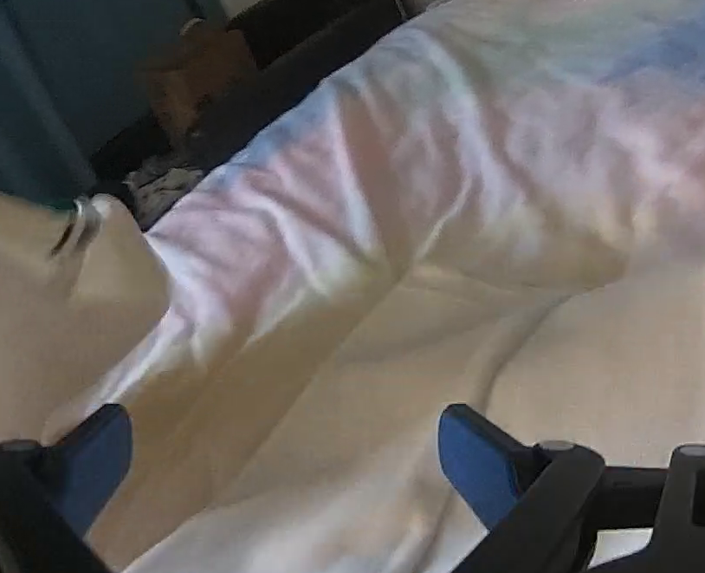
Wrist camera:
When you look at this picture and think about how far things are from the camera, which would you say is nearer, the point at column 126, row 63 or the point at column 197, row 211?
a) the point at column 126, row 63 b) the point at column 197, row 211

b

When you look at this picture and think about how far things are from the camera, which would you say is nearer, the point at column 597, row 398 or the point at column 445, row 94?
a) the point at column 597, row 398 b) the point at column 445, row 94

a

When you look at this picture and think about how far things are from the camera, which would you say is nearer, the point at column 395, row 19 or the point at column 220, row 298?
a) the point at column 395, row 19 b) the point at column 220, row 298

b

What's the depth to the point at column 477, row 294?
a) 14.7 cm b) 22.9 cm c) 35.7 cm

c

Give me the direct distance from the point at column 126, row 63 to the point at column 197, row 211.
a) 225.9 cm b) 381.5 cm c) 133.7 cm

c

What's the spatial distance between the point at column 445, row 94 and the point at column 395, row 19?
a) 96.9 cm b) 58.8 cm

a

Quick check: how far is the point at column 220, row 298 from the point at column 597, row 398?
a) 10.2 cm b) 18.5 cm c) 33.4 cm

c

